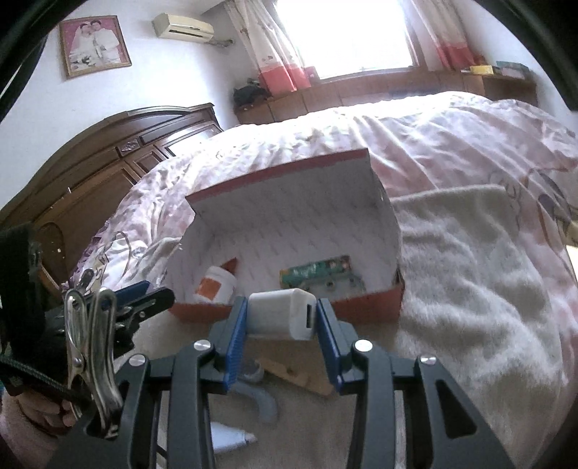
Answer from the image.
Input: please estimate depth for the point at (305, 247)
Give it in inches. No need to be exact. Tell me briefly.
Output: 11 in from the camera.
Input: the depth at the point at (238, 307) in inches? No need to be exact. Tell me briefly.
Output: 4 in from the camera.
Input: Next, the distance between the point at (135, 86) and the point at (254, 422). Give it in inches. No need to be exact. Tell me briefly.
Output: Approximately 72 in.
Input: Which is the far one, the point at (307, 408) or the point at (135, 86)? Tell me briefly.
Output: The point at (135, 86) is further.
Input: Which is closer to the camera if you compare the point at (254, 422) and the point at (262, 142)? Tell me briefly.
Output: Closer: the point at (254, 422)
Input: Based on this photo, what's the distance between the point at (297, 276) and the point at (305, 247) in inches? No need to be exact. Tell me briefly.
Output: They're about 2 in apart.
